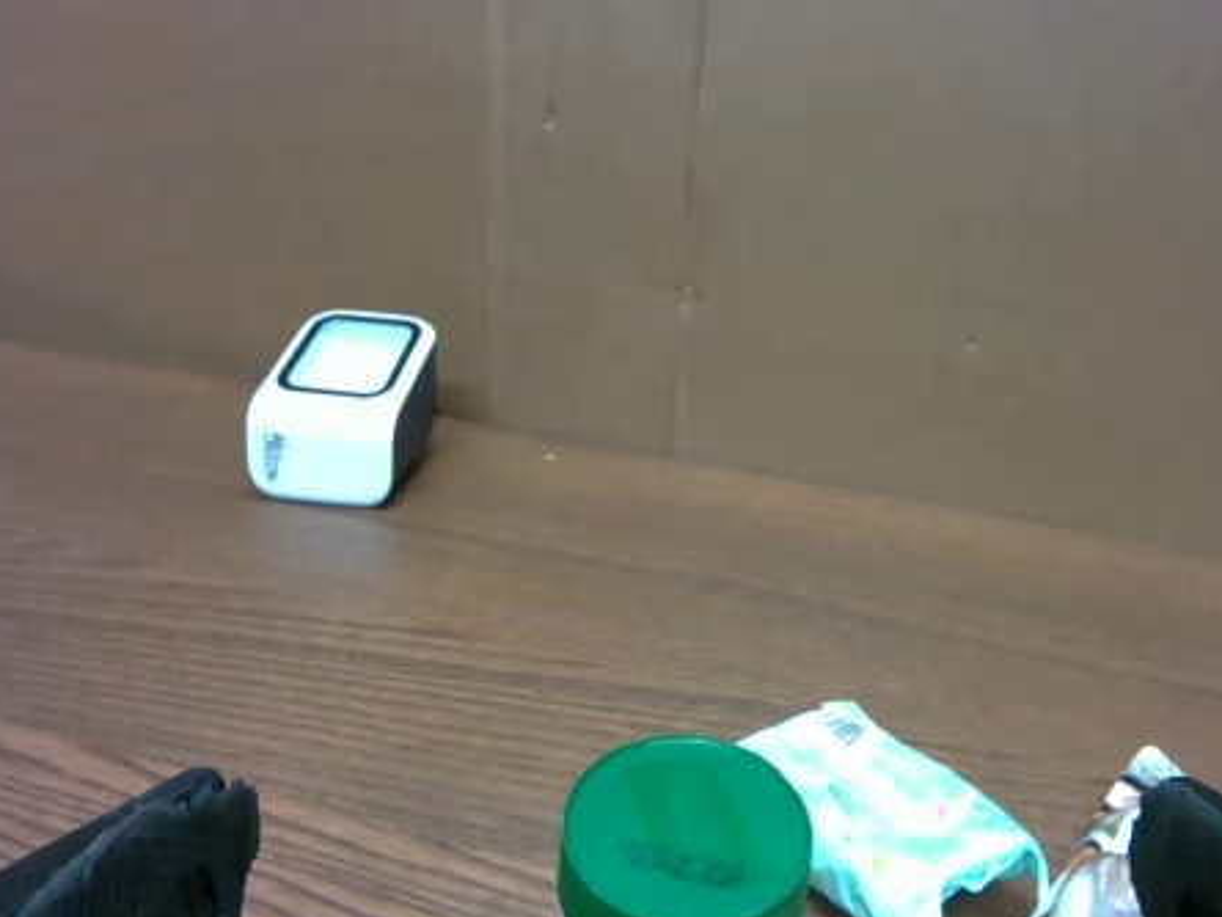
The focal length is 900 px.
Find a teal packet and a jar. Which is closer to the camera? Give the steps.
Teal packet: at (895, 816), depth ≈ 32.0 cm
Jar: at (689, 860), depth ≈ 21.8 cm
Comparison: 21.8 < 32.0
Answer: jar
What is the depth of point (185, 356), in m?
0.742
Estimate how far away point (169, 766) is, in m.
0.341
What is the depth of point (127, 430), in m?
0.620
